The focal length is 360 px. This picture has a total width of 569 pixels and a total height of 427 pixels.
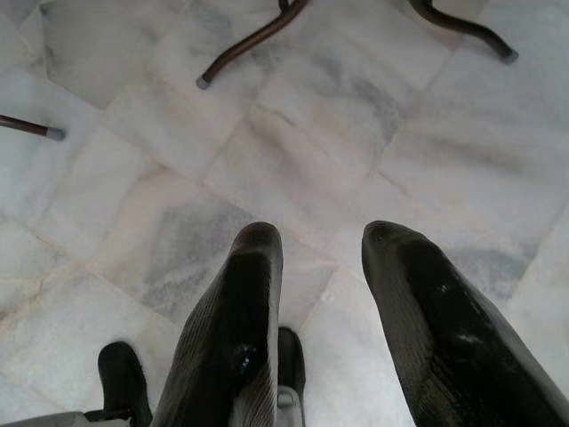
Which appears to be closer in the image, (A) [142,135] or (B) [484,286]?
(B) [484,286]

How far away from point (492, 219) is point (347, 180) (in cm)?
27.7

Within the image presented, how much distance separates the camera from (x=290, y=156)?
0.719 m

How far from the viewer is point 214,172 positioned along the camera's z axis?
0.727m

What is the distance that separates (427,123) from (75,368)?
0.822 metres

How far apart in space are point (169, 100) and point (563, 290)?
2.777ft

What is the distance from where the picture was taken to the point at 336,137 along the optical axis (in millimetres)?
719

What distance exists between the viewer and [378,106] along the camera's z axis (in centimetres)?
72.6

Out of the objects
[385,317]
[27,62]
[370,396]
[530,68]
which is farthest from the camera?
[27,62]

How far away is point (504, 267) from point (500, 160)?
0.201 meters

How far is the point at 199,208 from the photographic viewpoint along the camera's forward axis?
28.06 inches

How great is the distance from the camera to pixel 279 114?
0.742m

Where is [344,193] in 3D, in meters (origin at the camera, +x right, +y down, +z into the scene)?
(0.118, -0.029, 0.692)

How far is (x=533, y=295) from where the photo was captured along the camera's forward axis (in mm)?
628

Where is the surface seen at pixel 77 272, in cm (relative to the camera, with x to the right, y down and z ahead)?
(-40.6, 12.7, 70.8)

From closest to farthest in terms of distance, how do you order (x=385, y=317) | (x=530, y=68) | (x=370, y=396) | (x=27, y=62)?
(x=385, y=317), (x=370, y=396), (x=530, y=68), (x=27, y=62)

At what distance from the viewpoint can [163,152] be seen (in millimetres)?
748

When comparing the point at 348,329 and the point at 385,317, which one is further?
the point at 348,329

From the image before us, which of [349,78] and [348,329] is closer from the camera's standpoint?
[348,329]

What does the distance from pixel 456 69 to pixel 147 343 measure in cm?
81.2

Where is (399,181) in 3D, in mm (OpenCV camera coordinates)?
(224, -52, 687)

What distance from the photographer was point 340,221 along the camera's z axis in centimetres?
68.0

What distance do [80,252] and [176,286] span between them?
0.701 ft
